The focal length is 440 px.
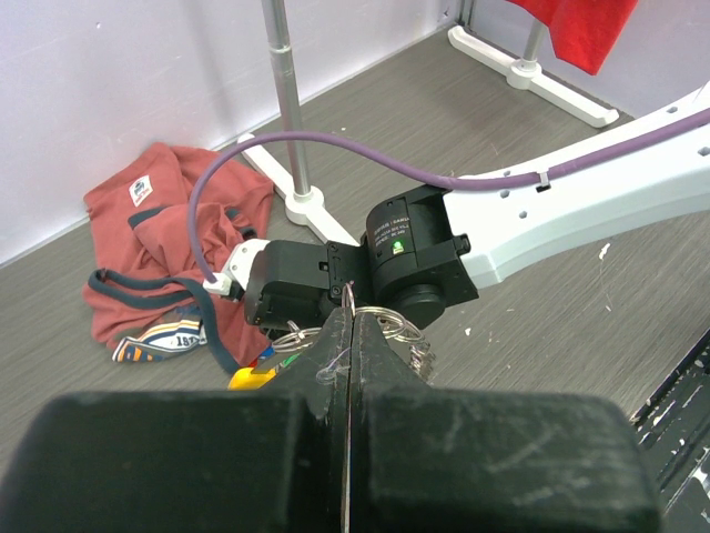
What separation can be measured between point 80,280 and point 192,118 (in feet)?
1.01

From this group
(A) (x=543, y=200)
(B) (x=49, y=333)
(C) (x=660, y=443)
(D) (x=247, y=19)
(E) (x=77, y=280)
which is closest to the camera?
(A) (x=543, y=200)

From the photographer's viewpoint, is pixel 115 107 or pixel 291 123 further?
pixel 115 107

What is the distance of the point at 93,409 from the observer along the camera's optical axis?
0.04 meters

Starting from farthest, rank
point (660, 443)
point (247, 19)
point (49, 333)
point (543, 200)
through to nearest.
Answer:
1. point (247, 19)
2. point (49, 333)
3. point (660, 443)
4. point (543, 200)

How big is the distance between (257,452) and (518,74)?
882mm

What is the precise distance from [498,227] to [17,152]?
2.108 ft

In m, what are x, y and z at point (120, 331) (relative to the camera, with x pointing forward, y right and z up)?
(0.528, -0.287, -0.077)

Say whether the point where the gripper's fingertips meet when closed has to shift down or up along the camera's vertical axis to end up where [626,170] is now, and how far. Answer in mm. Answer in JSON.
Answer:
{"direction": "up", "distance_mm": 70}

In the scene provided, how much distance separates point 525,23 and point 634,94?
0.796ft

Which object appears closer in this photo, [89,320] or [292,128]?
[292,128]

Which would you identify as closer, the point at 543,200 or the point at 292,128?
the point at 543,200

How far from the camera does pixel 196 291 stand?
1.702ft

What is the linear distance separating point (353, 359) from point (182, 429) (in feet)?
0.22

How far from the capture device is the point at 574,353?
0.52 m

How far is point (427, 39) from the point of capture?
896mm

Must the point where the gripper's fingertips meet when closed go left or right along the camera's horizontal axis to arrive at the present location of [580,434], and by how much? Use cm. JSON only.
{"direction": "right", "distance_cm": 2.0}

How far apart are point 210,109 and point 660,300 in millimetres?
724

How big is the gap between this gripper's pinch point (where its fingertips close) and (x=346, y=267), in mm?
167

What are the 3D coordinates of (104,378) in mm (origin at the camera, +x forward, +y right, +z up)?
(535, -311, -136)

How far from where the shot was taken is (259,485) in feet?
0.11

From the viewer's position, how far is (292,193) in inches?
25.03

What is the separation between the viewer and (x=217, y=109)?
72.9 cm

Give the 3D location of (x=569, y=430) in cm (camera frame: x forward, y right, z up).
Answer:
(3.4, 1.7, -1.3)

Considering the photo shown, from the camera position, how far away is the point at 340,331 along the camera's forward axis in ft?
0.39

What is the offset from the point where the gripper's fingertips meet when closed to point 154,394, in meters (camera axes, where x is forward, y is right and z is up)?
(-0.114, -0.014, 0.006)

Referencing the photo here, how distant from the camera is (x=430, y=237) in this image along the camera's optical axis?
0.908 feet
